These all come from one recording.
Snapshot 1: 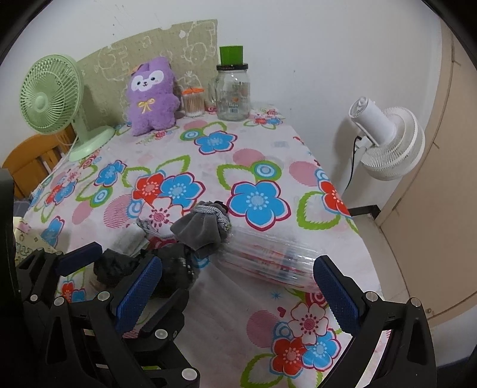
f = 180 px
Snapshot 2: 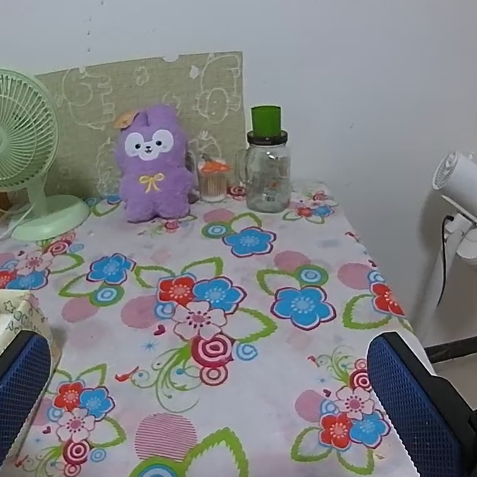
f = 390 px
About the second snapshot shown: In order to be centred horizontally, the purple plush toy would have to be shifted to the right.
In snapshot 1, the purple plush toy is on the left.
